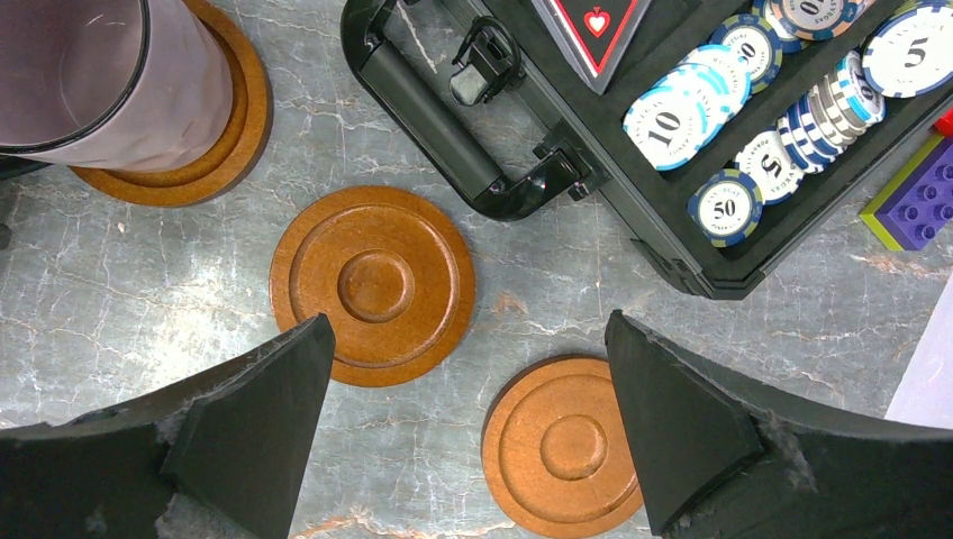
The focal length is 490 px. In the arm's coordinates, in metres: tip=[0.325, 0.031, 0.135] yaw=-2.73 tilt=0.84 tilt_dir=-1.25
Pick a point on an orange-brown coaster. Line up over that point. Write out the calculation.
Orange-brown coaster: at (372, 264)
Spot straight below the gripper: (448, 290)
Error right in the picture: about -0.041 m
Error up in the picture: about 0.014 m
Picture right, in the arm's axes = (cos(yaw), sin(yaw)) = (cos(-2.73), sin(-2.73)) = (-0.916, -0.400)
Picture up, in the arm's axes = (-sin(yaw), cos(yaw)) = (0.400, -0.916)
Move = error right * picture right + error up * picture up = -0.041 * (-0.916, -0.400) + 0.014 * (0.400, -0.916) = (0.043, 0.004) m
Goal = tip + move = (0.325, 0.031) + (0.043, 0.004) = (0.368, 0.035) m
Length of the move = sqrt(0.043^2 + 0.004^2) = 0.043 m
Already lined up (within 0.02 m)? 0.043 >= 0.02, so no
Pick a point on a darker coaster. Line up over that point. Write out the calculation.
Darker coaster: at (187, 185)
Spot straight below the gripper: (448, 290)
Error right in the picture: about -0.133 m
Error up in the picture: about 0.055 m
Picture right, in the arm's axes = (cos(yaw), sin(yaw)) = (cos(-2.73), sin(-2.73)) = (-0.916, -0.400)
Picture up, in the arm's axes = (-sin(yaw), cos(yaw)) = (0.400, -0.916)
Move = error right * picture right + error up * picture up = -0.133 * (-0.916, -0.400) + 0.055 * (0.400, -0.916) = (0.144, 0.003) m
Goal = tip + move = (0.325, 0.031) + (0.144, 0.003) = (0.469, 0.034) m
Length of the move = sqrt(0.144^2 + 0.003^2) = 0.144 m
Already lined up (within 0.02 m)? 0.144 >= 0.02, so no
